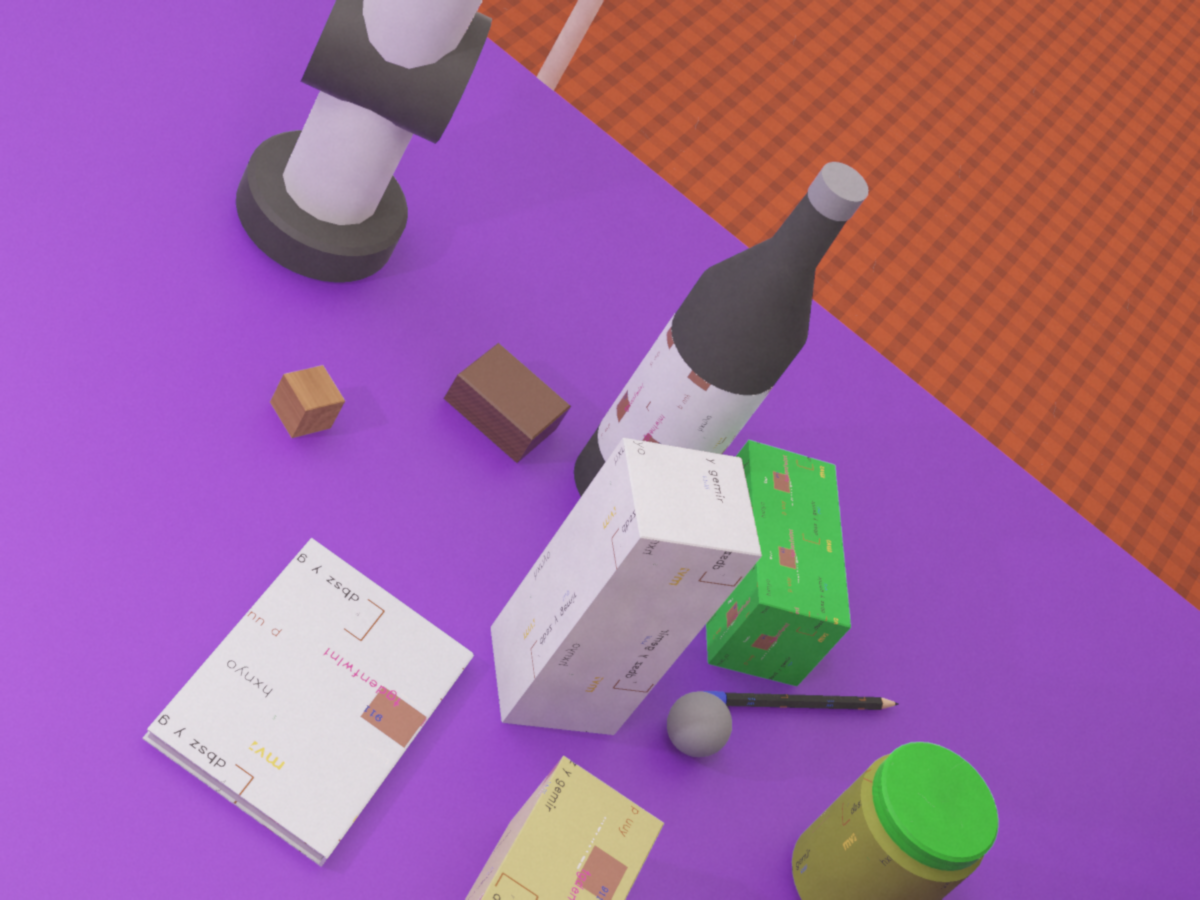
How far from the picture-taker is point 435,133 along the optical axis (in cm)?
135.2

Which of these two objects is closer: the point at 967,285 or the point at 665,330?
the point at 665,330

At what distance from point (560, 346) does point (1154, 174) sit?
2.195 meters

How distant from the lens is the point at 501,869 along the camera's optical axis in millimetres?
1129

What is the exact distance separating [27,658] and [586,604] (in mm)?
306

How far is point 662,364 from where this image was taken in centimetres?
133.4

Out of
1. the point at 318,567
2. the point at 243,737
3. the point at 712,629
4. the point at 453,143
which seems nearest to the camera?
the point at 243,737

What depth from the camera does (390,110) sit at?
134.5 cm

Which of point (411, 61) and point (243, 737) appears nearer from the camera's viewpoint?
point (243, 737)

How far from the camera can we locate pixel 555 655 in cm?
123.3

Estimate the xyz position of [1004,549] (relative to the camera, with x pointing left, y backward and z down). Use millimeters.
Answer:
(-292, -1567, 72)

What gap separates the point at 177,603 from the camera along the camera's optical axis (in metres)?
1.241

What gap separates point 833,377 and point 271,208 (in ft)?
1.452

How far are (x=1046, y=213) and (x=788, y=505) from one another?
199.4 cm

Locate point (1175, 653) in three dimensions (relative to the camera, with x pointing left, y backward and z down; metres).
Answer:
(-0.418, -1.576, 0.148)

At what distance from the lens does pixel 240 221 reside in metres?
1.440

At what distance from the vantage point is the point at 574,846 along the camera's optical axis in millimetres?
1157
